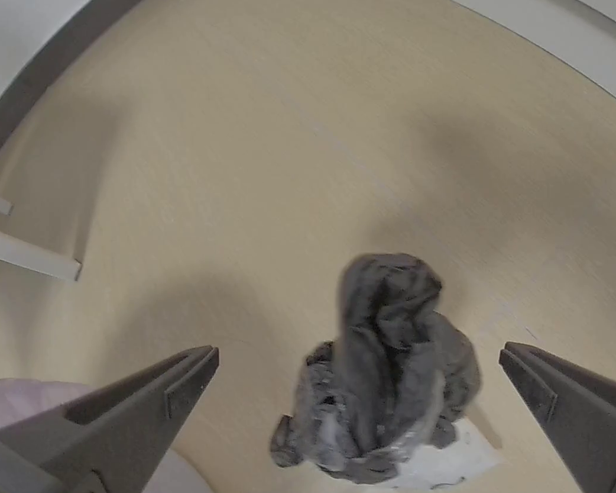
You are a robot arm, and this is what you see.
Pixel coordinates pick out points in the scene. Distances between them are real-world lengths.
How far off is point (113, 214) from point (563, 228)?
50.8cm

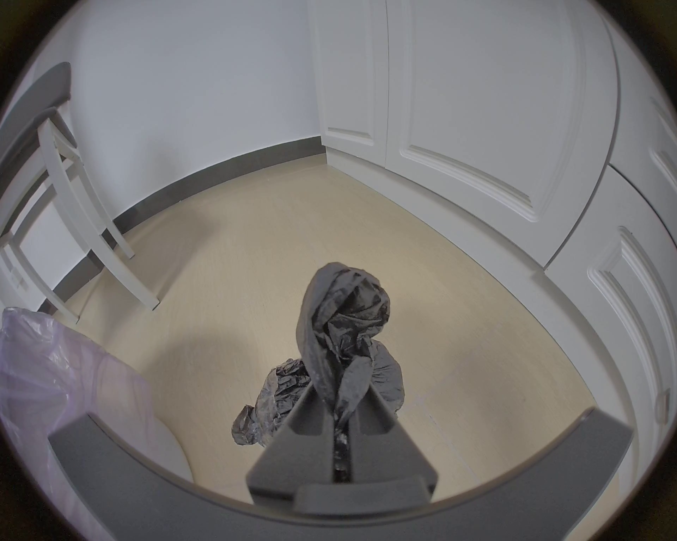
How far off is point (378, 170) from point (282, 230)?
30.3cm

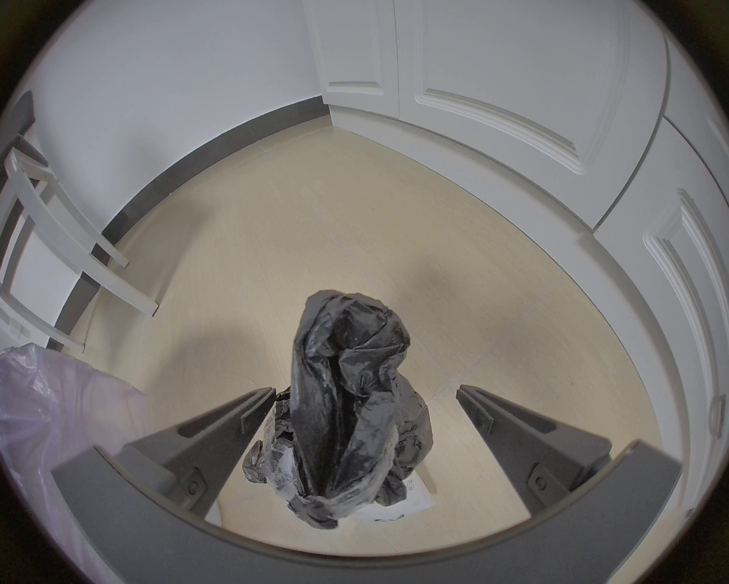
How far off is point (442, 260) from point (313, 123)?
82.1cm

